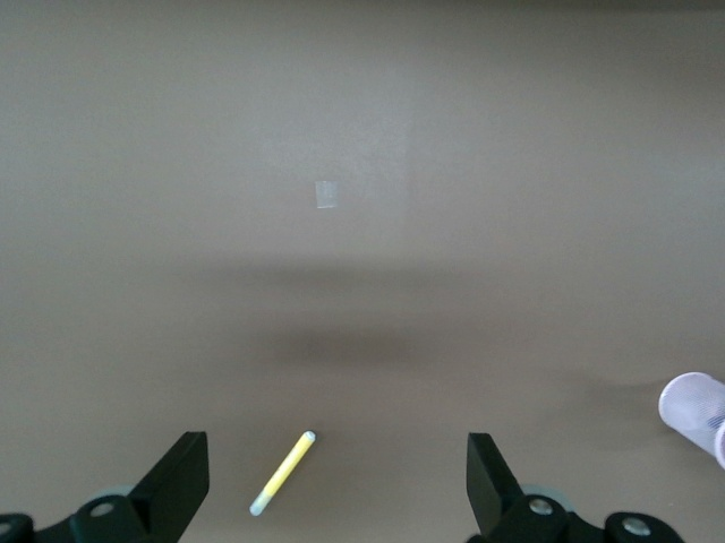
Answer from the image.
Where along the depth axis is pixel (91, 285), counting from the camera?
512 mm
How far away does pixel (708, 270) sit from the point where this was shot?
539 mm
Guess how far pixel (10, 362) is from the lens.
523 mm
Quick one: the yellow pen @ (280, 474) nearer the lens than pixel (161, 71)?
no
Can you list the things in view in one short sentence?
There is a yellow stick with pale ends, a white mesh cylinder, a small pale square, and two black gripper fingers.
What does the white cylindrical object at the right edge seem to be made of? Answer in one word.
Mesh
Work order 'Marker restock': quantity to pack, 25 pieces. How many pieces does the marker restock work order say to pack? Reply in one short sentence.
The work order says to pack 25 pieces.
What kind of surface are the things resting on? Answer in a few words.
A plain, smooth greyish-brown surface.
